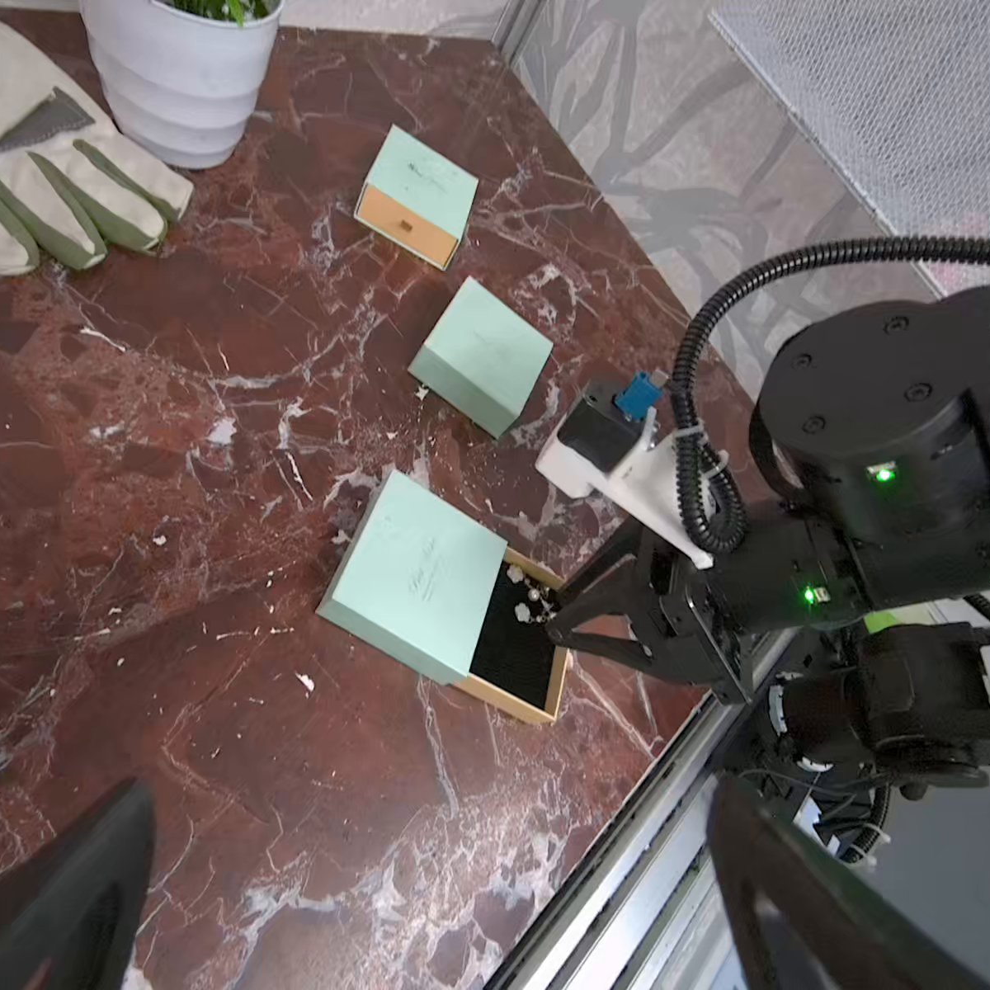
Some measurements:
Q1. How wide does the box at (414, 204) measure?
A1. 9.2cm

Q2. Camera distance of the box at (414, 204)?
A2. I'd estimate 47.8cm.

